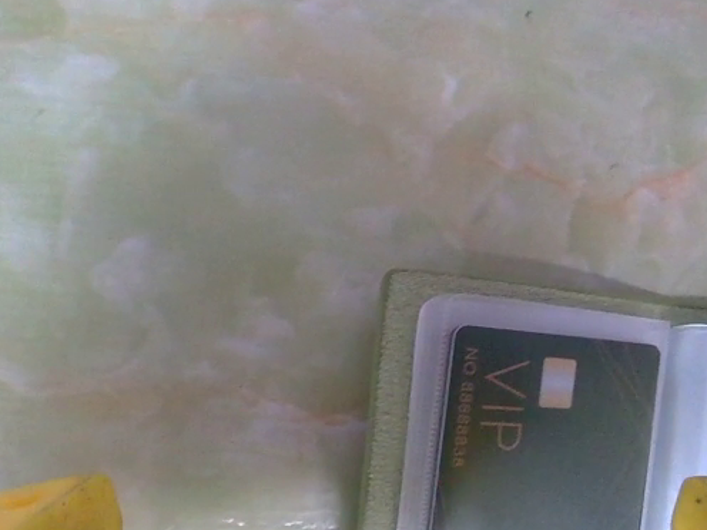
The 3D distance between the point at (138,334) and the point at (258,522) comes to 2 inches.
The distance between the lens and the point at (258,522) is 5 inches.
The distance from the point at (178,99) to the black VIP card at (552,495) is 5 inches.
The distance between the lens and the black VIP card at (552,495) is 5 inches.
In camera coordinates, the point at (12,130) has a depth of 5 inches.
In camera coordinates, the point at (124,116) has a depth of 5 inches.
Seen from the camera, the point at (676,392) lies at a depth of 5 inches.
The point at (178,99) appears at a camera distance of 5 inches.
